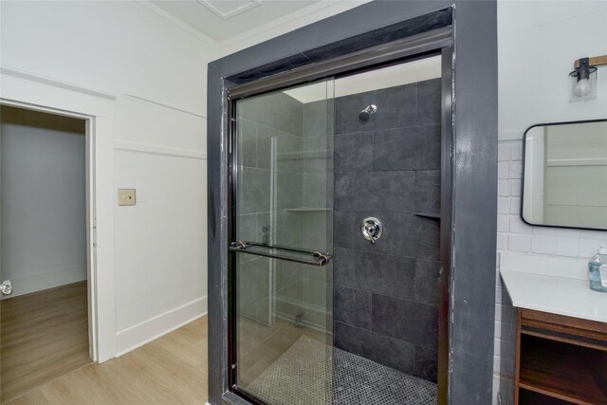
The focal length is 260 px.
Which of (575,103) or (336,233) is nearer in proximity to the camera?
(575,103)

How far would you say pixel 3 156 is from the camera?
2830 millimetres

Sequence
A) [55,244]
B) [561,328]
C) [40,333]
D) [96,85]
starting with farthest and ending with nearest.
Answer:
[55,244], [40,333], [96,85], [561,328]

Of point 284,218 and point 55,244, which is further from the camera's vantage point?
point 55,244

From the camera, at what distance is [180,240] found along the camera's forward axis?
2516mm

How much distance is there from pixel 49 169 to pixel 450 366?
4.38 m

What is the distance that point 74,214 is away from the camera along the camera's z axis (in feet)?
11.3

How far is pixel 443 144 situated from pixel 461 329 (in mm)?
633

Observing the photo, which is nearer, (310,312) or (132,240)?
(310,312)

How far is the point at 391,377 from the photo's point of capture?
180cm

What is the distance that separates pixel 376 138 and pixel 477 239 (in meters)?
1.21

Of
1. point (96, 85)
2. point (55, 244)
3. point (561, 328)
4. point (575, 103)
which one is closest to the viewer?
point (561, 328)

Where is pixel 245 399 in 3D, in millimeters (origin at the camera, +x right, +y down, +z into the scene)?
(-320, 1082, 1426)

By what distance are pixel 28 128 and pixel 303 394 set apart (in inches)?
158

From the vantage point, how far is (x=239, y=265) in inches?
59.8

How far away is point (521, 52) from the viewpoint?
144cm

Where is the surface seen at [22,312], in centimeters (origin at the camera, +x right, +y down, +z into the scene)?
(-281, 110, 260)

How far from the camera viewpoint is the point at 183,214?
2.55 metres

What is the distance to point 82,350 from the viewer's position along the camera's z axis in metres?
2.05

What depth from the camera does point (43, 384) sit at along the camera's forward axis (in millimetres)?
1684

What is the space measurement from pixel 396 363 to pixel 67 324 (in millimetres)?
2913

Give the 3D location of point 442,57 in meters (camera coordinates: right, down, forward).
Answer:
(0.49, -0.51, 0.92)

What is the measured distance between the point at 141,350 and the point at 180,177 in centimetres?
149
